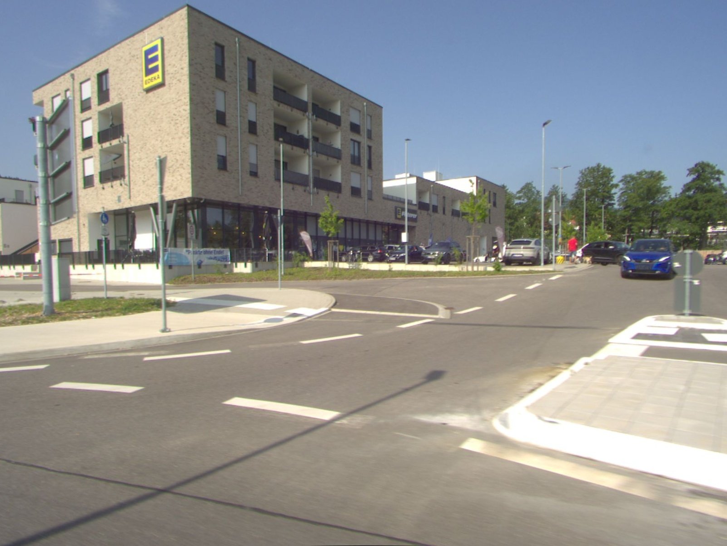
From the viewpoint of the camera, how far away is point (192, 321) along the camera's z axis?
11.8 m

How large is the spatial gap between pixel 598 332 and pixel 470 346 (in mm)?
3299

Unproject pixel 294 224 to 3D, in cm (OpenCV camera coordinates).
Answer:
(-633, -424, 4078)

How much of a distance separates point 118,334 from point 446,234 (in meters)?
57.0

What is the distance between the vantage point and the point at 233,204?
34984 millimetres

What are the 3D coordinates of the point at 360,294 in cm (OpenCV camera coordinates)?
(-12, 87, 1868)

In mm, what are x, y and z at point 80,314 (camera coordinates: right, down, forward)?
(-8291, 1174, 13038)

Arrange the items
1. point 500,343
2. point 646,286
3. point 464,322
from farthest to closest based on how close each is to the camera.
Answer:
point 646,286 > point 464,322 > point 500,343

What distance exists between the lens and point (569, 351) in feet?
25.9

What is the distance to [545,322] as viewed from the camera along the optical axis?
37.3 ft

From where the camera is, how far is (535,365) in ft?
22.7

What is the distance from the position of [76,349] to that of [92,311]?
5800mm

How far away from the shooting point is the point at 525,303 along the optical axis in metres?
14.8

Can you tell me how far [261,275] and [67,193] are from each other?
16124mm

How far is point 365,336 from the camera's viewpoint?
32.2 feet

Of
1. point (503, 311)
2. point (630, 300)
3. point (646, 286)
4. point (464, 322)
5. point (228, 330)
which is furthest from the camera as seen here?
point (646, 286)

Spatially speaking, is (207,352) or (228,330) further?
(228,330)

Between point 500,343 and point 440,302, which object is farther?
point 440,302

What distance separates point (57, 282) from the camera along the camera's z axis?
15.6 metres

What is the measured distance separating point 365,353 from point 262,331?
3.62 m

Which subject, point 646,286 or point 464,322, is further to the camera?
point 646,286

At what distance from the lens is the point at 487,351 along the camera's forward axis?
7968 millimetres

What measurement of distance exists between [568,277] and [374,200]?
29.8 metres
